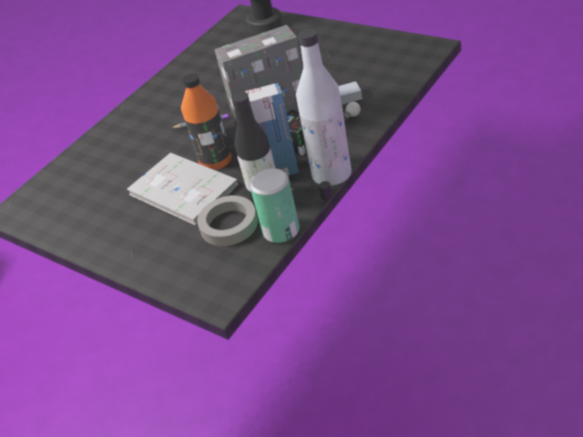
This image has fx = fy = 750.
width (the bottle at [322, 116]) - 0.07 m.
the can width - 0.06 m.
real length of the can - 0.13 m.
range to the can - 1.26 m.
